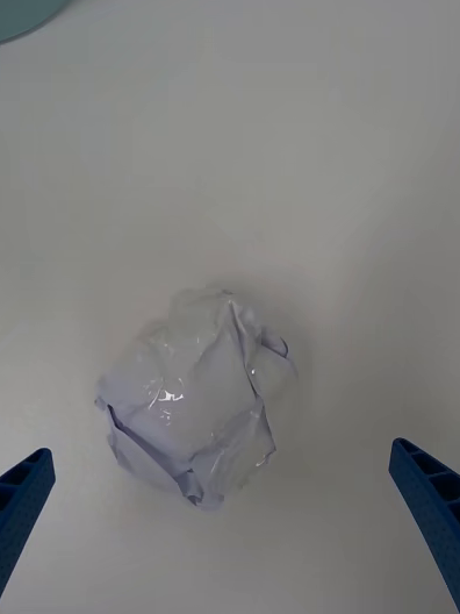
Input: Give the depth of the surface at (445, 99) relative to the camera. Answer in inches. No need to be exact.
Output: 10 inches
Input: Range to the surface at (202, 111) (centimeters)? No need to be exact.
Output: 24 centimeters
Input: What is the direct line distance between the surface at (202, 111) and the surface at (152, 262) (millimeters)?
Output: 84 millimeters
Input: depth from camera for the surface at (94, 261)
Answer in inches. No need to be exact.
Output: 9 inches
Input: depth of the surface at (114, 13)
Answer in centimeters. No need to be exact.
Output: 24 centimeters
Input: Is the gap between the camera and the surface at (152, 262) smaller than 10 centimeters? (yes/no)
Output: no
